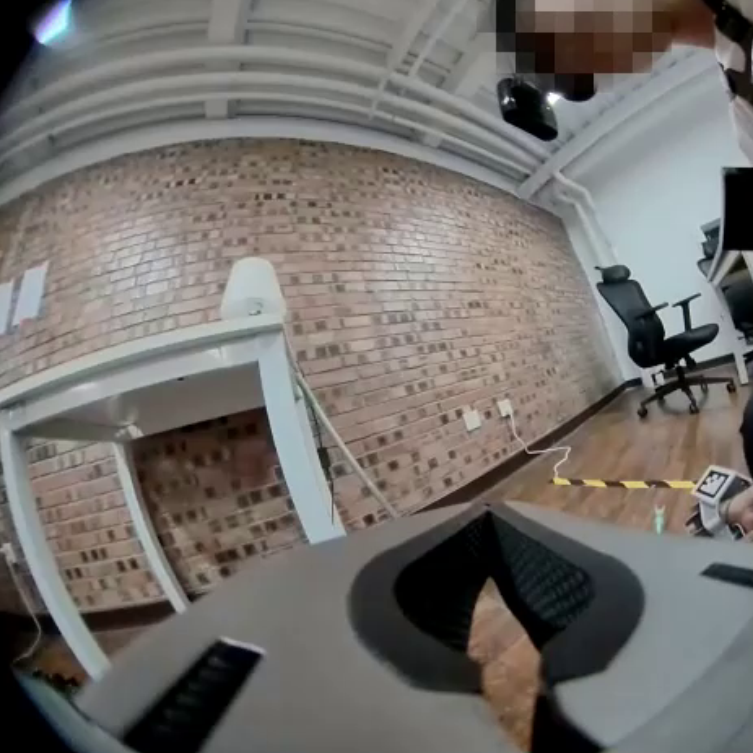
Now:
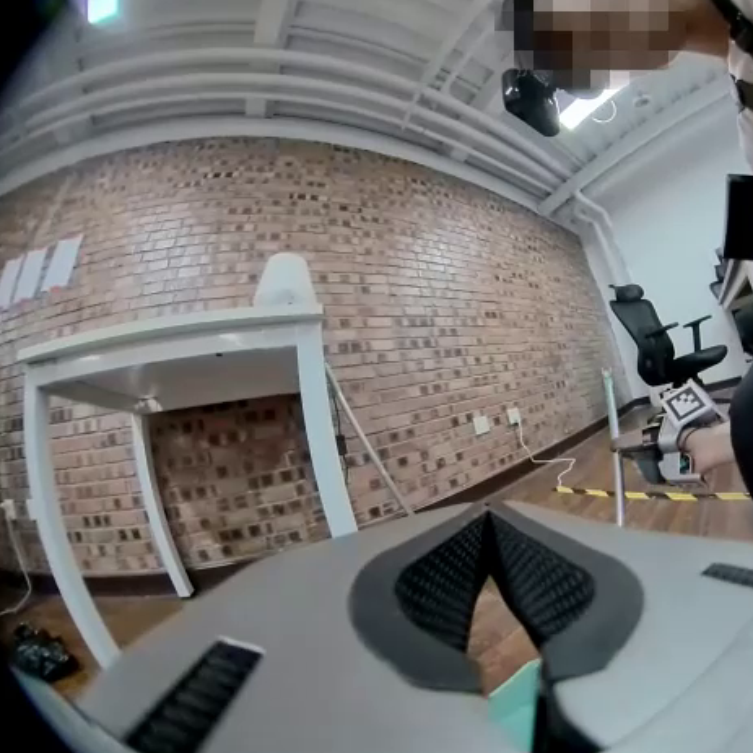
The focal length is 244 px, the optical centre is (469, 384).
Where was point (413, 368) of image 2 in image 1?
[397, 367]
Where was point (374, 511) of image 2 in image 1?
[369, 518]
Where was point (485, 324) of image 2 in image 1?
[469, 315]
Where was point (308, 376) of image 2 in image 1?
[273, 390]
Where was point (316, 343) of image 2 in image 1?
[279, 355]
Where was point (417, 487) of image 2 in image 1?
[410, 489]
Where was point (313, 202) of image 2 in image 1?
[279, 201]
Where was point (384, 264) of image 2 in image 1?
[359, 259]
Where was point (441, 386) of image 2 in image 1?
[427, 383]
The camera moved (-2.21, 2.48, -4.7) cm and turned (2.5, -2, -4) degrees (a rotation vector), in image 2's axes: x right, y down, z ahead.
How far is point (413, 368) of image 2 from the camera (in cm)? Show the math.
In image 1: (397, 367)
Lens distortion: small
Without the rotation = (397, 367) rotated by (-2.5, 2, 4) degrees = (407, 373)
Disparity in x = 407 - 413 = -6 px, too small to triangulate
Depth by eye: about 118.3 cm
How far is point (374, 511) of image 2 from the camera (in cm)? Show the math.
In image 1: (369, 518)
Lens distortion: too large to triangulate
Depth by eye: about 93.7 cm
